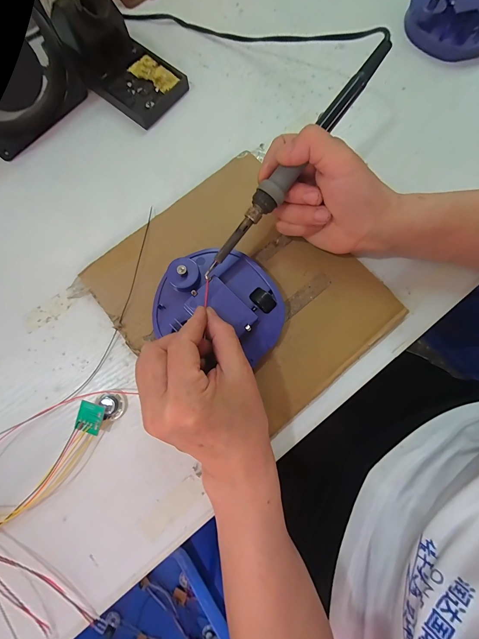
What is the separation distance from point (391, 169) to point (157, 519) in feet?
1.383

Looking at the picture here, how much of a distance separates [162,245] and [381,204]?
19.0cm

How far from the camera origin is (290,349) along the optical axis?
257mm

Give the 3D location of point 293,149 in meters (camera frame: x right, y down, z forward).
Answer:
(0.039, -0.123, 0.199)

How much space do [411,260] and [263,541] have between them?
0.267 meters

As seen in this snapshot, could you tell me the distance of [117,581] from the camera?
230mm

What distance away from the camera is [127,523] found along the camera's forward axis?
24.0cm

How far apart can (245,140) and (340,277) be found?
0.178 m

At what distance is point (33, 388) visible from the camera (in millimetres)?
249

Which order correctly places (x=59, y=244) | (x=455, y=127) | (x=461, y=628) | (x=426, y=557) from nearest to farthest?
(x=461, y=628)
(x=426, y=557)
(x=59, y=244)
(x=455, y=127)

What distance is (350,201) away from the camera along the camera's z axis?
8.22 inches

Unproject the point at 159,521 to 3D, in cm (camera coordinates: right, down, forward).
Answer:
(-6.7, 16.7, 24.1)

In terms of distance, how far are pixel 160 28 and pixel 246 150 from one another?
0.195m

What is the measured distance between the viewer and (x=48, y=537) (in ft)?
0.761

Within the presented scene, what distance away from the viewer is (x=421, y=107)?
0.310m

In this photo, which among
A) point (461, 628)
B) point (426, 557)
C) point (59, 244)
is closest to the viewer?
point (461, 628)

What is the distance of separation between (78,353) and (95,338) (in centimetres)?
2.0

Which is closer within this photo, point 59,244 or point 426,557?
point 426,557

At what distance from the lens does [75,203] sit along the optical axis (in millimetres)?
286

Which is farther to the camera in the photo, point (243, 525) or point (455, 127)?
point (455, 127)

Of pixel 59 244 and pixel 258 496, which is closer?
pixel 258 496

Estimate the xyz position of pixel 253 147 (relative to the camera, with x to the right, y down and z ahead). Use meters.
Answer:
(0.015, -0.185, 0.293)

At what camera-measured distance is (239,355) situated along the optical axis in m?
0.204
